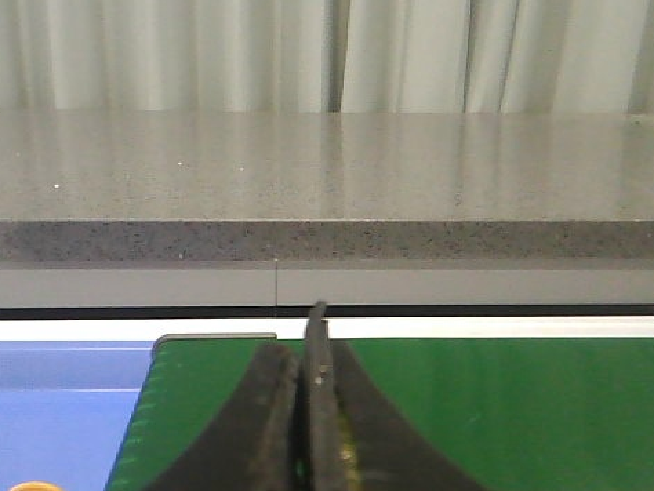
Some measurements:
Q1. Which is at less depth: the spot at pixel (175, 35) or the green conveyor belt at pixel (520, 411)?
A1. the green conveyor belt at pixel (520, 411)

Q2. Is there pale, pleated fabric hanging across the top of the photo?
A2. Yes, pale fabric hangs in folds across the top.

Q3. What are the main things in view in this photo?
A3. A dark gripper, a green surface, a blue area beside it, a speckled stone-like ledge and pale curtains are in view.

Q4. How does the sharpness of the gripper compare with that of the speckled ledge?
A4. The gripper looks blurry, while the speckled ledge is sharper.

